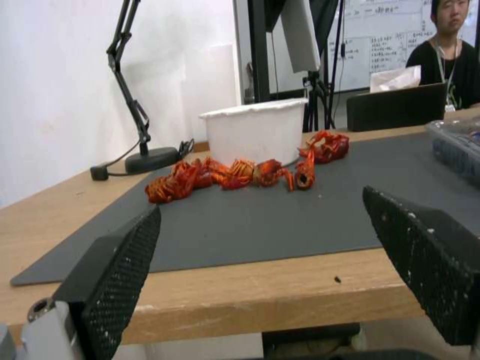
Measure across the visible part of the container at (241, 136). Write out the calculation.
Physical span ≈ 17.6 cm
Endpoints: (208, 141), (301, 130)
Span in the image = √((301 - 208)² + (141 - 130)²) = 94 px
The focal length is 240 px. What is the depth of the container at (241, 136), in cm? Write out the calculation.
Depth = focal length × physical span / span in the image = 240 × 17.6 / 94 = 44.9 cm
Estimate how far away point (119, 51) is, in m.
0.665
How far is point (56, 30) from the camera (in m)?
0.765
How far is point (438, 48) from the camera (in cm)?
168.4
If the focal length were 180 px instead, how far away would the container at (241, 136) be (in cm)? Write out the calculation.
Depth = focal length × physical span / span in the image = 180 × 17.6 / 94 = 33.7 cm
